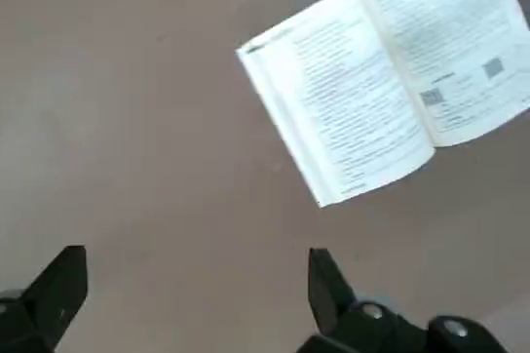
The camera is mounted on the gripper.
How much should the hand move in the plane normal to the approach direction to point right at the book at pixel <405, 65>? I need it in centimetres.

right 23.2 cm, up 9.0 cm

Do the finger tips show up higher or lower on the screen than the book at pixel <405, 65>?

lower

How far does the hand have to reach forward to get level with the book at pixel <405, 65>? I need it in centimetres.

32.6 cm

